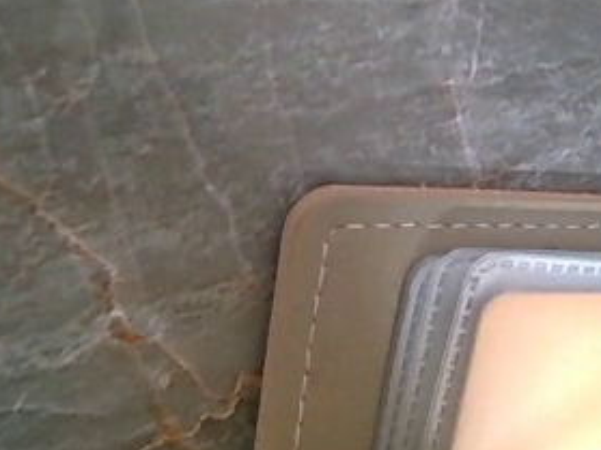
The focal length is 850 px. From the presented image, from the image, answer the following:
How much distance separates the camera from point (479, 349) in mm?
88

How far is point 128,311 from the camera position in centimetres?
8.1

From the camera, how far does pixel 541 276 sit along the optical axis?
0.289 ft

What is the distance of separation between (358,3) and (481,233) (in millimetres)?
27

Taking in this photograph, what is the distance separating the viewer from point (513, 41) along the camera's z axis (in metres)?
0.085

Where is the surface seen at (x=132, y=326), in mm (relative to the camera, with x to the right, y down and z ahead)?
(-15, 9, 82)

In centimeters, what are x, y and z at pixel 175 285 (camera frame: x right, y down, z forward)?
(-1.1, 0.6, 8.2)

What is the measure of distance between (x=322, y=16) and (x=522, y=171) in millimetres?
29

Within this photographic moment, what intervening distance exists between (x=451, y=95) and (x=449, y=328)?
0.024 metres

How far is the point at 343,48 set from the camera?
0.260 feet

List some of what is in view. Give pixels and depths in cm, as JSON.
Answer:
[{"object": "holder", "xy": [319, 347], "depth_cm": 8.7}]

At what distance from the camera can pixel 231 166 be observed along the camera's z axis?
8.0cm

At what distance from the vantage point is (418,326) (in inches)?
3.43

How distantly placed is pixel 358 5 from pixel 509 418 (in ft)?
0.154

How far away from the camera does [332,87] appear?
80 millimetres
